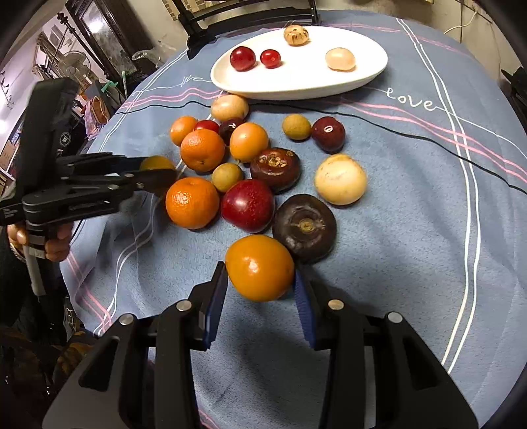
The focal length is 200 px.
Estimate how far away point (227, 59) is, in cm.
26.1
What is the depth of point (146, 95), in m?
0.36
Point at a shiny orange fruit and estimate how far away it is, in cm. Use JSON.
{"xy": [260, 265], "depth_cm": 10.0}
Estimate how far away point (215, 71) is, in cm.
24.1
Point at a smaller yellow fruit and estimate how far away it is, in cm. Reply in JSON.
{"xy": [227, 175], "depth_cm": 16.9}
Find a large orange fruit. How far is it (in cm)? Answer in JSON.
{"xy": [193, 198], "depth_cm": 15.0}
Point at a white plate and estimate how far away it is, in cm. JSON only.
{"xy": [302, 76], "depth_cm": 21.6}
